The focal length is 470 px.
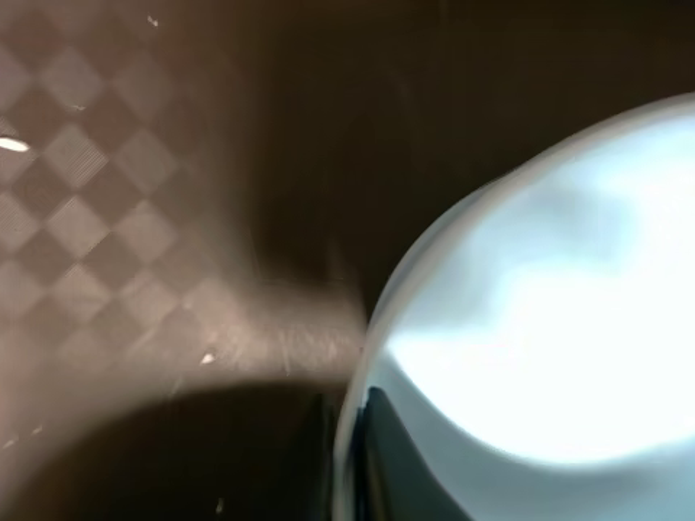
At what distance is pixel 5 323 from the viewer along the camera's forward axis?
123 millimetres

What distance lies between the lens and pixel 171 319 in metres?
0.12

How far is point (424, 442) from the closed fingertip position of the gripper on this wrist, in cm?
4.2

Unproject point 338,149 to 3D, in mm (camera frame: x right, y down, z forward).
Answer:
(-2, -27, 115)

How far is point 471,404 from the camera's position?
129mm

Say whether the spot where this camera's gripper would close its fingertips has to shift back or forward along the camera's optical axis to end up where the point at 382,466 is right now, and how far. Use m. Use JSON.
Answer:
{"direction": "back", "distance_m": 0.031}

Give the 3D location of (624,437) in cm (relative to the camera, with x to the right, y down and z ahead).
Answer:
(7.8, 5.0, 13.3)

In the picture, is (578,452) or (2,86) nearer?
(2,86)

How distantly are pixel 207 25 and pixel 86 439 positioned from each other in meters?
0.12

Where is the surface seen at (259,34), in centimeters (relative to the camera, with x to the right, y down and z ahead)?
(-2.0, -5.3, 10.8)

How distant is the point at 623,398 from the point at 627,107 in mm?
77

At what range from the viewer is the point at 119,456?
0.434 feet

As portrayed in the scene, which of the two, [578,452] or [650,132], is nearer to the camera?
[650,132]

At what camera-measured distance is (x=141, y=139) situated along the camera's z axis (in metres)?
0.11

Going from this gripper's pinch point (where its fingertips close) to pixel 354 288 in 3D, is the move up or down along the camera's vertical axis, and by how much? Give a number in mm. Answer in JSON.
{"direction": "up", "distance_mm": 27}

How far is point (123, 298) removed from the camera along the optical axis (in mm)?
122

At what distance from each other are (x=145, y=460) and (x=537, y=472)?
0.11 meters

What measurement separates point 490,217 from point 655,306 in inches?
2.02

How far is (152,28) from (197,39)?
0.01 metres

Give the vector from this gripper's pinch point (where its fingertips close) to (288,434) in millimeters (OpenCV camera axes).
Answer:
(-15, 15, 37)

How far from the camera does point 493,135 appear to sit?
115 millimetres

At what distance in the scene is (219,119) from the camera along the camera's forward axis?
0.370ft

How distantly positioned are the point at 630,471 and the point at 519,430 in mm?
35

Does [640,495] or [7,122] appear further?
[640,495]

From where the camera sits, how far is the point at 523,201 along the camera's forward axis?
0.11 meters
